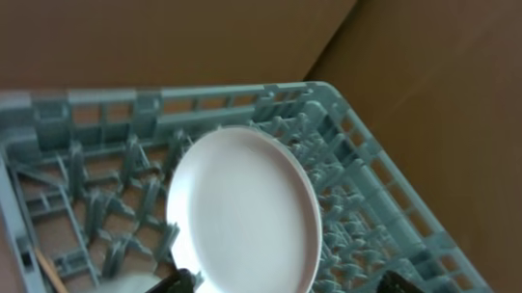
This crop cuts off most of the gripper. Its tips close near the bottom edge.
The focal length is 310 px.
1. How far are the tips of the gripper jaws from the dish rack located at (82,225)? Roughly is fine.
approx 33 cm
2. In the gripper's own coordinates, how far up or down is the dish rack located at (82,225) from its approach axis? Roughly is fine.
12 cm down
